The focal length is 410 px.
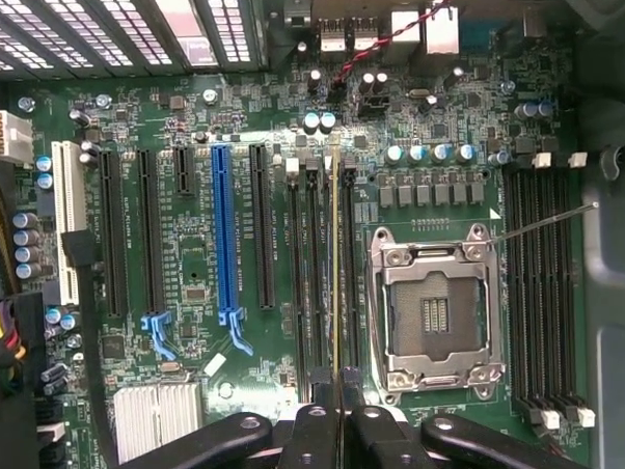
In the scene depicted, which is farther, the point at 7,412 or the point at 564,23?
the point at 564,23

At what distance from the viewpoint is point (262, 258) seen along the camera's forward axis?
0.743 feet

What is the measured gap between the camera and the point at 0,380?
18.7 centimetres

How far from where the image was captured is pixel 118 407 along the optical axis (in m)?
0.21

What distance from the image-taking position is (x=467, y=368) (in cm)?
23.0

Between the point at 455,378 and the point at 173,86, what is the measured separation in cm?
22.9

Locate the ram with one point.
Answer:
(336,271)

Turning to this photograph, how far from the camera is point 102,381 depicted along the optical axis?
22.2cm

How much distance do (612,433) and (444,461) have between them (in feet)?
0.66

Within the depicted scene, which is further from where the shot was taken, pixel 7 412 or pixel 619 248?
pixel 619 248

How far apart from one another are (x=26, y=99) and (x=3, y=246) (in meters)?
0.08

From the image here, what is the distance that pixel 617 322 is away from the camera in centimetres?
22.0

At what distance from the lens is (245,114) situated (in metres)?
0.23

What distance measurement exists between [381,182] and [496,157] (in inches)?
2.60

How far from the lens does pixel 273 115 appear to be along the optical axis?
0.761 ft

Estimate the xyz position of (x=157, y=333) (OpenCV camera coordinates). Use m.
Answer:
(-0.083, 0.053, 0.216)

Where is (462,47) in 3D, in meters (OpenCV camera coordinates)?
(0.086, -0.107, 0.235)
